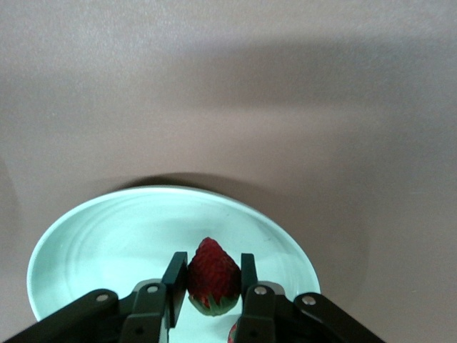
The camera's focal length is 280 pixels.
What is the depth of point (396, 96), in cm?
15.4
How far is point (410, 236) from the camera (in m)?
0.193
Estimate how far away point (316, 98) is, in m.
0.154
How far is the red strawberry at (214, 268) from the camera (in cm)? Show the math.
True size ~ 3.7 cm
Edges: (214, 240), (214, 315)
Size in pixels = 315 - 240 = 75 px
Depth = focal length * true size / size in pixels = 280 * 3.7 / 75 = 13.8 cm
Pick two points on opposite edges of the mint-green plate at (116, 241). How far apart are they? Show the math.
True size ~ 15.9 cm
Edges: (30, 258), (290, 237)
Size in pixels = sqrt((290 - 30)**2 + (258 - 237)**2) = 261 px
